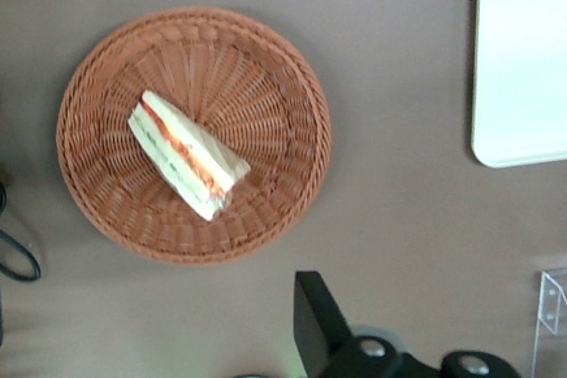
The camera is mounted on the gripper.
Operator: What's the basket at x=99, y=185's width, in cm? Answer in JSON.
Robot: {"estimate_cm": 29.2}
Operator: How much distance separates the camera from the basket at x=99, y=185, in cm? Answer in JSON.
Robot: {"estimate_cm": 57.4}
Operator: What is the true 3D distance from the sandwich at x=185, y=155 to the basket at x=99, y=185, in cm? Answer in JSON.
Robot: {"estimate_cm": 13.1}
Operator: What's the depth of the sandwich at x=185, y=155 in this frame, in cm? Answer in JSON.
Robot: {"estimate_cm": 50.2}
